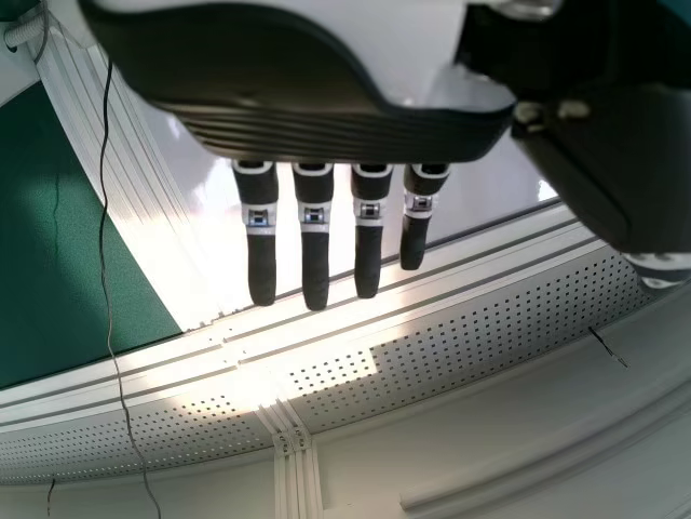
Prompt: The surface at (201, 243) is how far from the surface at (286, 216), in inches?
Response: 4.9 inches.

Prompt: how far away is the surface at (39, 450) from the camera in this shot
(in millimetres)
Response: 731 millimetres.

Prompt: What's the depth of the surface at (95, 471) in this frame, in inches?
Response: 30.9 inches.

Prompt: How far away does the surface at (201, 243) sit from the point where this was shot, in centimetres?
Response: 55.5 centimetres.

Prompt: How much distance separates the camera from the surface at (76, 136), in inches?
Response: 18.3 inches.

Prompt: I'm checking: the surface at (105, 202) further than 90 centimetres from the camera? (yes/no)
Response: No.

